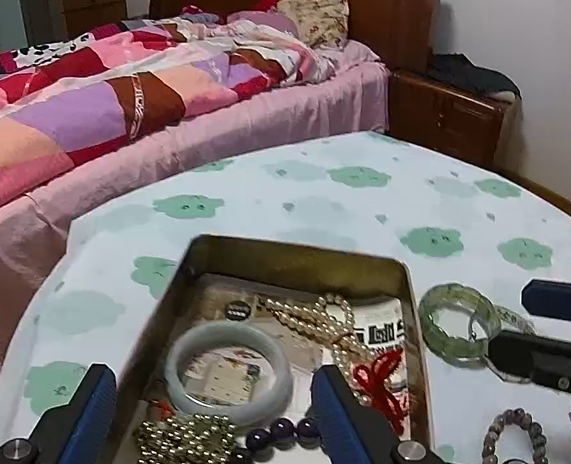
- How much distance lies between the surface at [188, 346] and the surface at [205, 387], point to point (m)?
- about 0.027 m
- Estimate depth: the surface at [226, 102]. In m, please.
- about 1.081 m
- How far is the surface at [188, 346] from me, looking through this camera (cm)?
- about 22.1 cm
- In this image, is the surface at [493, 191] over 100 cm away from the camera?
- no
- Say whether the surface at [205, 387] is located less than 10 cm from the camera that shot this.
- no
